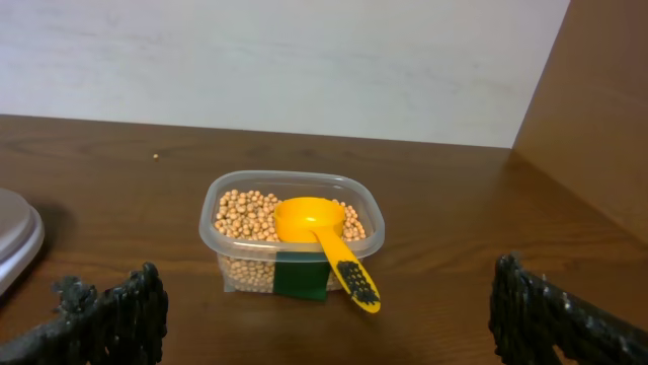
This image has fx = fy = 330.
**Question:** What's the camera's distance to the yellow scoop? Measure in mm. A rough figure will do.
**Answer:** ~305 millimeters

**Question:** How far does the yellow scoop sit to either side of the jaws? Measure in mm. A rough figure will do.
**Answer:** Left: 12 millimeters

